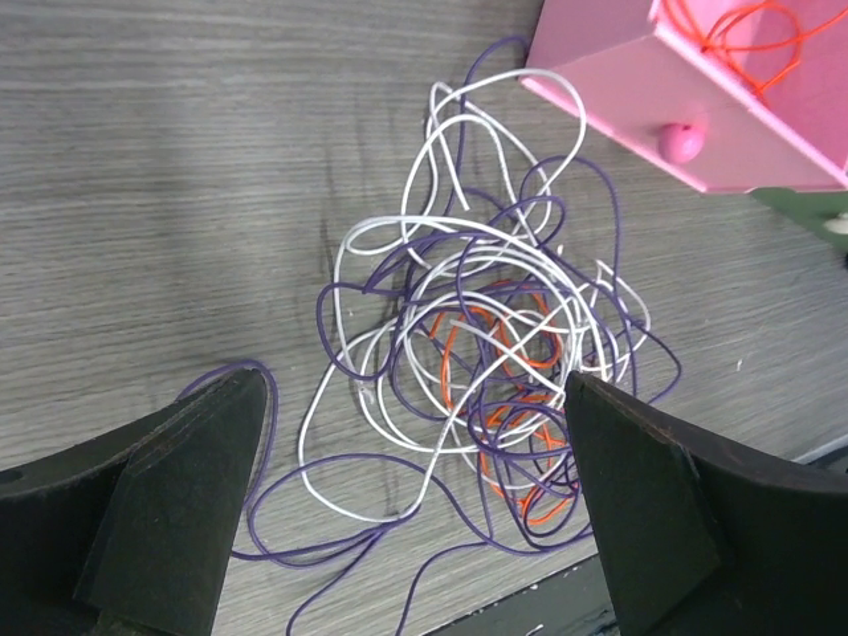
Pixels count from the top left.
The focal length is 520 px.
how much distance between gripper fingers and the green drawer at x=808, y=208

31.1 cm

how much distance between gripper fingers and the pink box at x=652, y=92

15.8 cm

